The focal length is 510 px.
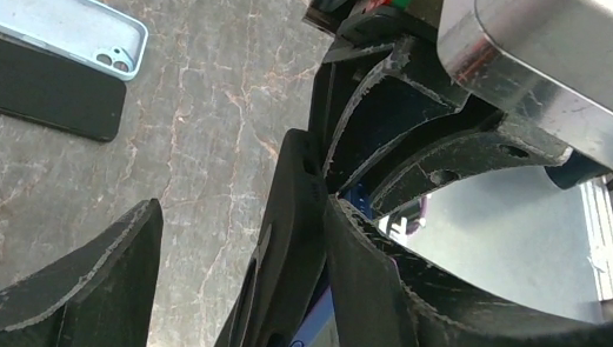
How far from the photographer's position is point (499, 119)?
0.134 m

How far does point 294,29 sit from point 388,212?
1.719 feet

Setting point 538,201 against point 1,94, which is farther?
point 538,201

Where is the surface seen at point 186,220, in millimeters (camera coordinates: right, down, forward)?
(-113, 44, 468)

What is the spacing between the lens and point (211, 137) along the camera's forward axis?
0.522 m

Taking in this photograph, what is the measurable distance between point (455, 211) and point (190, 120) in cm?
38.4

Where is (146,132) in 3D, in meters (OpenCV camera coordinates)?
(-0.156, -0.040, 0.478)

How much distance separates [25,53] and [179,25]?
18.0 centimetres

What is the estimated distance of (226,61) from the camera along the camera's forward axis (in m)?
0.576

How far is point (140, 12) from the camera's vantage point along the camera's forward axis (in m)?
0.531

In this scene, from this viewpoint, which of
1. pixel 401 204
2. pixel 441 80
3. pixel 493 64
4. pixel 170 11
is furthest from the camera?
pixel 170 11

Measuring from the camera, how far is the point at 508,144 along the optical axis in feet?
0.451

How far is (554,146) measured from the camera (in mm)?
134

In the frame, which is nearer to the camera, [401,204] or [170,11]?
[401,204]

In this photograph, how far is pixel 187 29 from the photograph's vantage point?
0.561 m

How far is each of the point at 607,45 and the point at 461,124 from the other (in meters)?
0.073

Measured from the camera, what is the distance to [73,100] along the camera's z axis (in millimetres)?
436

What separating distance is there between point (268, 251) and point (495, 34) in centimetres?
11.8

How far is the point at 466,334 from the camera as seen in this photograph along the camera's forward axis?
58 millimetres

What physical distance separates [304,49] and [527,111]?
604 mm

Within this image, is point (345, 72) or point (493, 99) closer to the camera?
point (493, 99)

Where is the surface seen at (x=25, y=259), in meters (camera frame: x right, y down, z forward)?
(-0.216, 0.067, 0.372)

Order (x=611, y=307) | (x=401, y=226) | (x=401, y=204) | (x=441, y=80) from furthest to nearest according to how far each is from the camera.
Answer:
(x=611, y=307) → (x=401, y=226) → (x=401, y=204) → (x=441, y=80)
